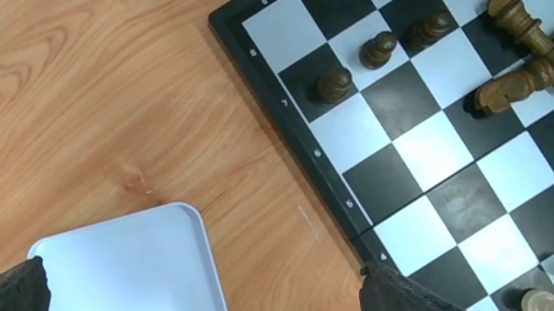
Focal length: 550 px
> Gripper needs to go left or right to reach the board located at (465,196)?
right
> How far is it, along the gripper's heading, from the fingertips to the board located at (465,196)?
107 millimetres
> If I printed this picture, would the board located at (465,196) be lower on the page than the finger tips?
no
